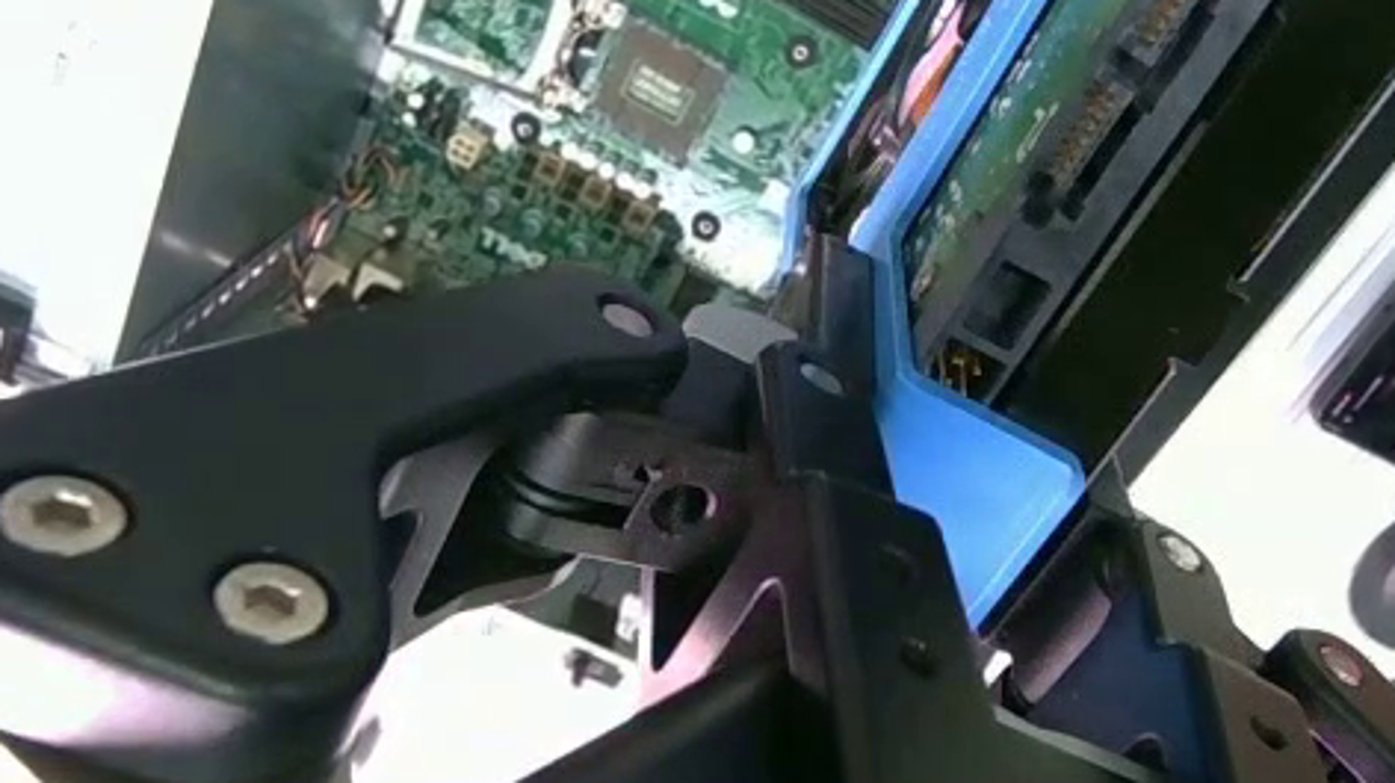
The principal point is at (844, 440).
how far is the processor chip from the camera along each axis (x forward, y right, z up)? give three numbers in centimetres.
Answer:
[42.1, -6.6, 12.5]
